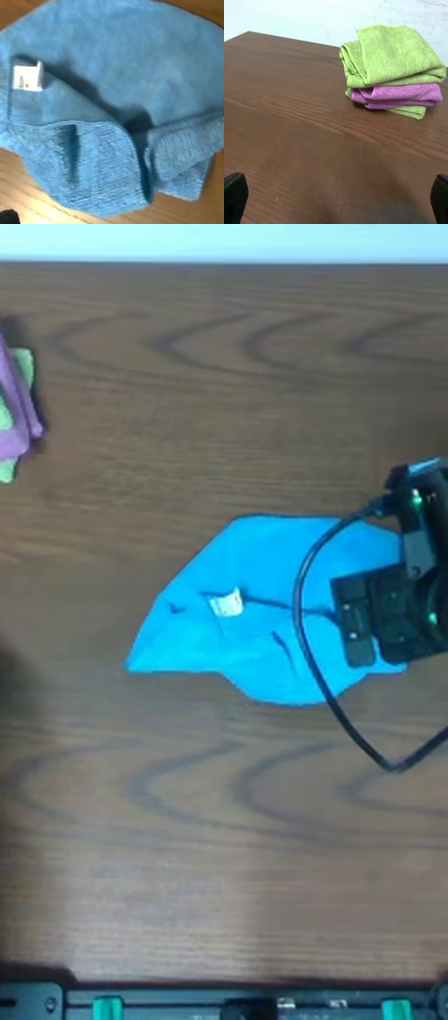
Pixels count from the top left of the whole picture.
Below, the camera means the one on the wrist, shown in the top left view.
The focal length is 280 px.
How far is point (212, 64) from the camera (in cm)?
24.6
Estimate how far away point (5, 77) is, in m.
0.23
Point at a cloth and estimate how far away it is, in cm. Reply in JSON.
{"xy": [114, 93], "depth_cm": 25.1}
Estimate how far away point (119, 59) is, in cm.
25.3
